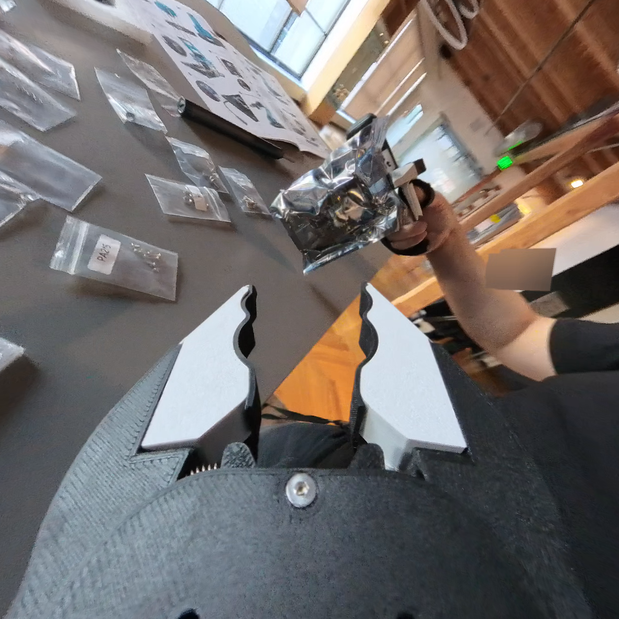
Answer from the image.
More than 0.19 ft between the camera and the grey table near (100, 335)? Yes.
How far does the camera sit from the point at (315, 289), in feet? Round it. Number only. 1
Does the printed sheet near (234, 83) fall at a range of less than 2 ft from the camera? Yes.
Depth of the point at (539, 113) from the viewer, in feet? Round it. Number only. 16
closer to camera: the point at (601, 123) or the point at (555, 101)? point at (601, 123)
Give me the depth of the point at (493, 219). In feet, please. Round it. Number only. 16
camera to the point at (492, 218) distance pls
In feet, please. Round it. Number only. 16
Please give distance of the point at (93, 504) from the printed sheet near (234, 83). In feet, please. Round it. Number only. 2
